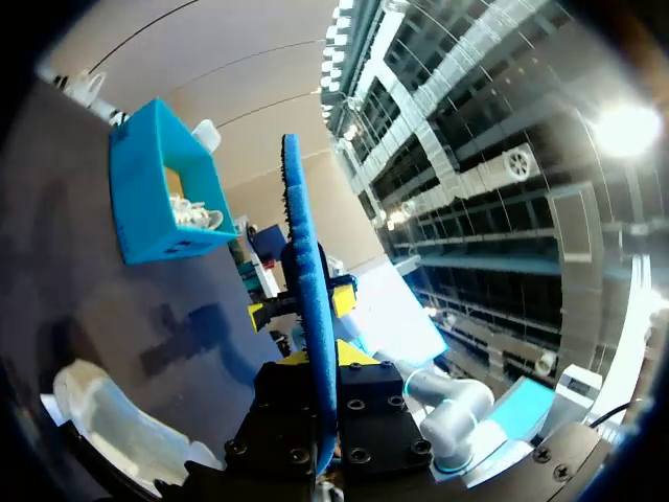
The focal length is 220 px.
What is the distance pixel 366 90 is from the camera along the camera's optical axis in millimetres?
4804

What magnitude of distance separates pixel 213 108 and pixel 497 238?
5667 mm

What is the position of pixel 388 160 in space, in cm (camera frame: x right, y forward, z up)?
(159.3, 572.8, 272.0)

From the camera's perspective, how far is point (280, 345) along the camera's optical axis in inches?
61.62

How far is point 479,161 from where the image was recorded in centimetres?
365.6

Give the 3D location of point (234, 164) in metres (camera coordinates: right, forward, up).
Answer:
(-1.173, 2.313, 1.101)

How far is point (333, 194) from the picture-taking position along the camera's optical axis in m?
2.52

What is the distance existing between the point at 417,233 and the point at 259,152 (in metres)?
5.63

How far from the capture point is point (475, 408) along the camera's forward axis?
32.0 cm

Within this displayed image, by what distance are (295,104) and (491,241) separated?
498.4 cm

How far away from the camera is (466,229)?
492.7 cm

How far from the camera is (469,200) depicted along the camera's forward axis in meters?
4.44

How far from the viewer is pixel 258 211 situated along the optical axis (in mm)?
2443

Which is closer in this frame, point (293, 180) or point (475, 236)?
point (293, 180)

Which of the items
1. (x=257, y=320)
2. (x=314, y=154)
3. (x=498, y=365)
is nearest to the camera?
(x=257, y=320)

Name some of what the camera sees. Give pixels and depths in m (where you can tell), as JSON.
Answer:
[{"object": "insole", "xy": [309, 314], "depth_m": 0.067}, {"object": "shoe", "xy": [114, 419]}]

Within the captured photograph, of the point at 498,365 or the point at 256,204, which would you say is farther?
the point at 498,365

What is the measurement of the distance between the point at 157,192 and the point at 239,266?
1.55 meters
